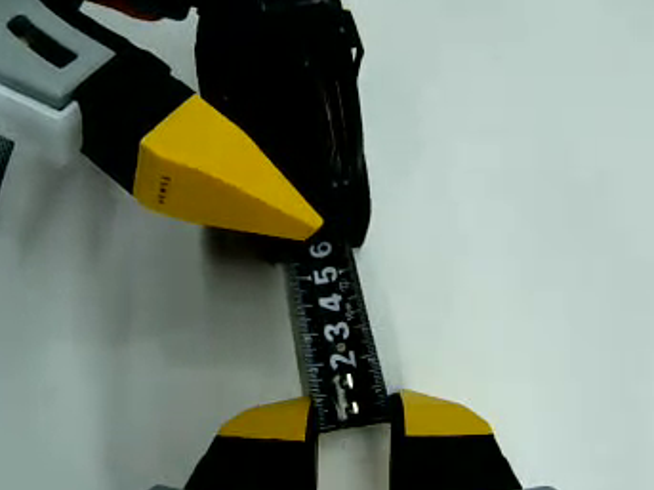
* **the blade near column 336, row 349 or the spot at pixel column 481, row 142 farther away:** spot at pixel column 481, row 142
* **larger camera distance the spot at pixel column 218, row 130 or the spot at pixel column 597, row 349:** spot at pixel column 597, row 349
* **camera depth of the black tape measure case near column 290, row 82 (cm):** 10.7
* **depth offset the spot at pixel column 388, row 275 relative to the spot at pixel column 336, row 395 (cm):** 3.7
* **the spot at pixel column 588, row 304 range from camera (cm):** 13.3
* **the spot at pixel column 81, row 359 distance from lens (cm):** 15.1
